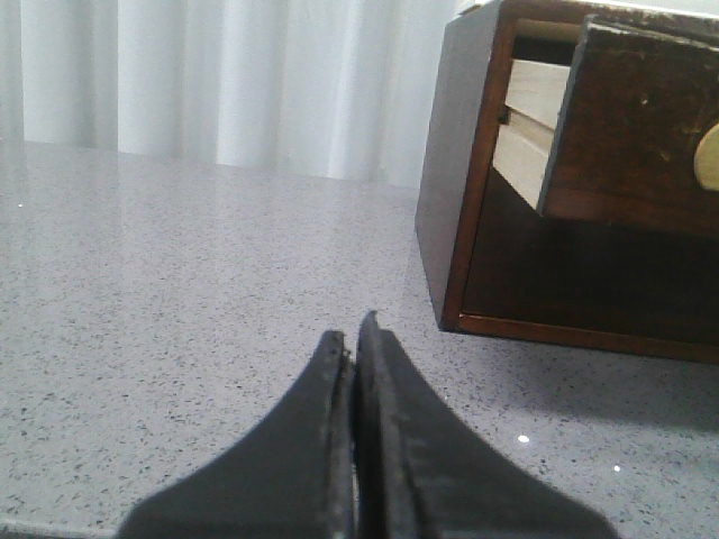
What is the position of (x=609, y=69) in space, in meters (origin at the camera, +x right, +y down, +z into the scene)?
(0.096, -0.067, 0.213)

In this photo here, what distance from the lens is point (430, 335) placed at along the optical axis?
0.365 m

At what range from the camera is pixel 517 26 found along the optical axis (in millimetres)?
308

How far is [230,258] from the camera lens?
454 mm

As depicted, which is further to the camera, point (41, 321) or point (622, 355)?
point (622, 355)

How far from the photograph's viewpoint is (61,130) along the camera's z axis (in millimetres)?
776

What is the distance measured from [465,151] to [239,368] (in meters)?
0.192

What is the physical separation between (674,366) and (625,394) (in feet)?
0.215

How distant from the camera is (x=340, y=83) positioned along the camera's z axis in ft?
2.426

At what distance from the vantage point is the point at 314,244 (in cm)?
51.3

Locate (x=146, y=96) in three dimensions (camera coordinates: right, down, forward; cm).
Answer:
(-28.8, -20.0, 74.7)

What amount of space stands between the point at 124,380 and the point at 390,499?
24.9 centimetres

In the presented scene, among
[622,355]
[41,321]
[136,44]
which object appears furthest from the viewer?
[136,44]

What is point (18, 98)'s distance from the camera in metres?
0.758

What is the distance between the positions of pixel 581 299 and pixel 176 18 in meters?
0.611

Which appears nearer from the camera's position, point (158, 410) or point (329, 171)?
point (158, 410)

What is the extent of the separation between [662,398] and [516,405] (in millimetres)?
95

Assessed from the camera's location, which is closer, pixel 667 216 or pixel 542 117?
pixel 667 216

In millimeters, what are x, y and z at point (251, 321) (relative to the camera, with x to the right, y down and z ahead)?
(-71, 50, 356)

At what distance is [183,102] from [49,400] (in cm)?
56.4

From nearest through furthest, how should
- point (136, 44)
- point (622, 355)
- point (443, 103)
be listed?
point (622, 355) < point (443, 103) < point (136, 44)

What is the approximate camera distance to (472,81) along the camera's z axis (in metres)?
0.359

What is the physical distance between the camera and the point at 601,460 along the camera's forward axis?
26.5 cm
